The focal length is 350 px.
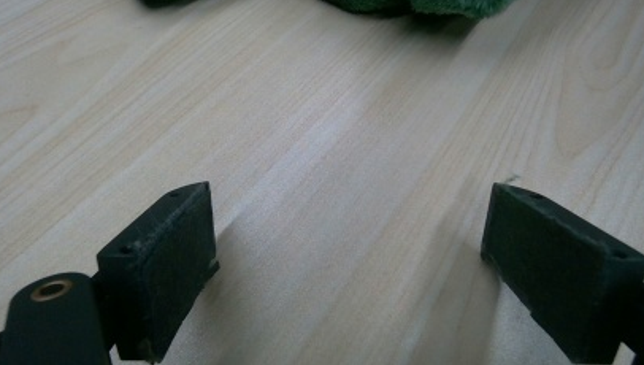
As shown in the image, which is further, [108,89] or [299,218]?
[108,89]

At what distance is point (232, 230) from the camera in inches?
4.20

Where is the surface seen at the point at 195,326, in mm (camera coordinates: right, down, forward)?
(-35, 40, 94)

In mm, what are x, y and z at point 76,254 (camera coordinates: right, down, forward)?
(-74, 22, 103)

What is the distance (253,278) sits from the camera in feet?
0.33

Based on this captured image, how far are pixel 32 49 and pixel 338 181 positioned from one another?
0.14 meters

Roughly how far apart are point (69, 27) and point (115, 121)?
0.06m

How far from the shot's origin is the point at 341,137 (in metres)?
0.12

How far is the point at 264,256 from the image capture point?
0.10 meters

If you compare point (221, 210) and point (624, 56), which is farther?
point (624, 56)

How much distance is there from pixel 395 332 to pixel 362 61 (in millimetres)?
102

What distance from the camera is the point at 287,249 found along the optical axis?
0.342 feet

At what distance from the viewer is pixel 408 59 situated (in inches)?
5.58

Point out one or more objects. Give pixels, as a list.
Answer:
- cloth [411, 2]

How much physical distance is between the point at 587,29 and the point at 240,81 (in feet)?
0.50

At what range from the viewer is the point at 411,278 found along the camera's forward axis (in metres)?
0.10

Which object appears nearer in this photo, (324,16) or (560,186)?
(560,186)

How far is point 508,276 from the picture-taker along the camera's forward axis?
85mm
